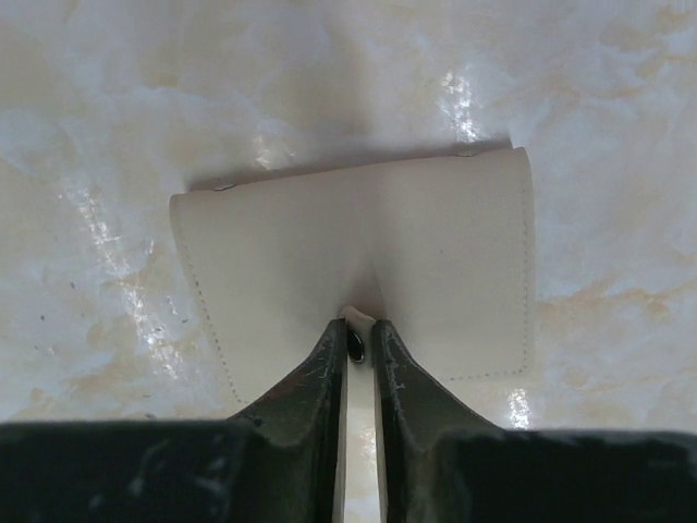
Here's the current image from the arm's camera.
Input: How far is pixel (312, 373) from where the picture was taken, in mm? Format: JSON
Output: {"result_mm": 99}
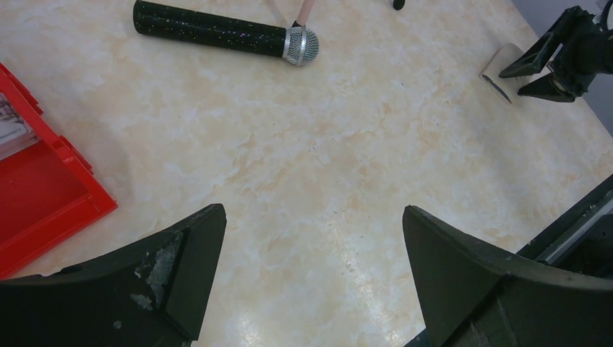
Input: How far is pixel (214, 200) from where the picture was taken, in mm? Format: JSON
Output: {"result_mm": 361}
